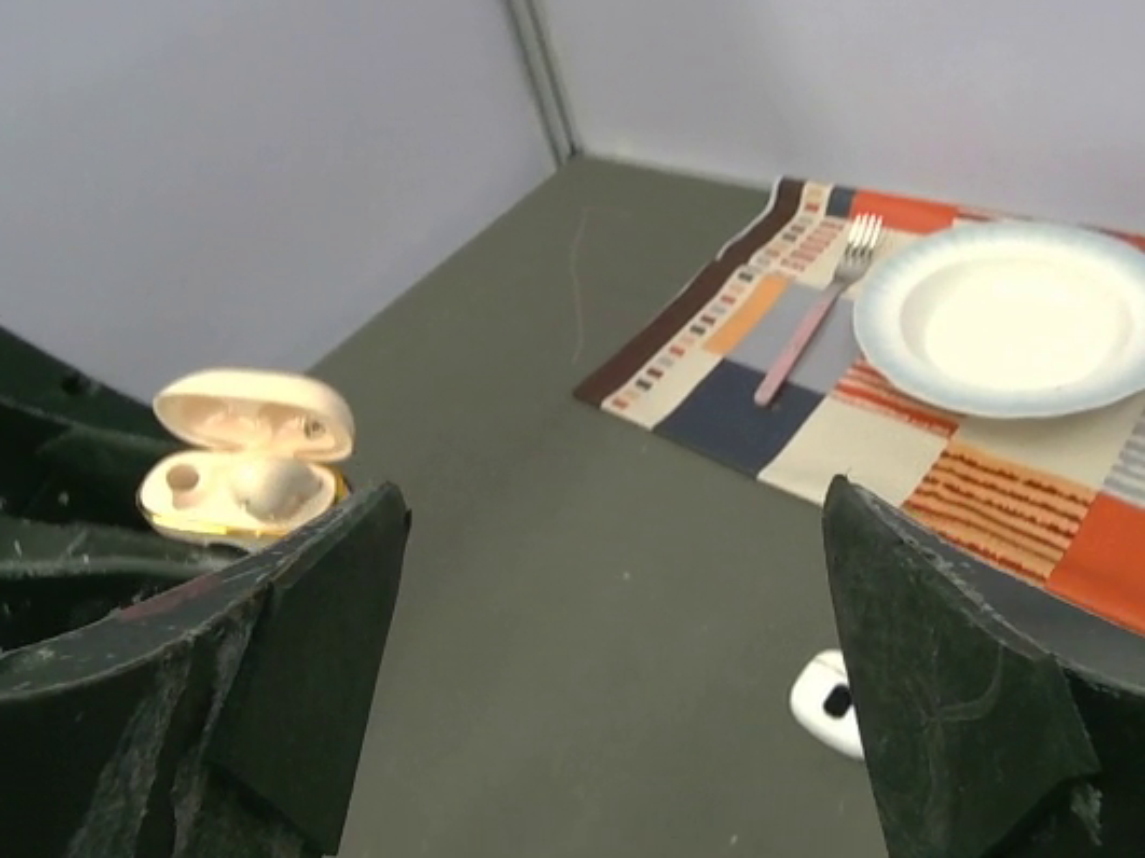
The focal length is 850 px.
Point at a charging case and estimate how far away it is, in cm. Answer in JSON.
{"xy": [244, 421], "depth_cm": 21.2}
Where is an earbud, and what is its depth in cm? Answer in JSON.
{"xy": [270, 488], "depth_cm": 20.3}
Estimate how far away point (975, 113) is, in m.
0.67
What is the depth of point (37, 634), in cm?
22.1
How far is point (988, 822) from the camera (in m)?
0.08
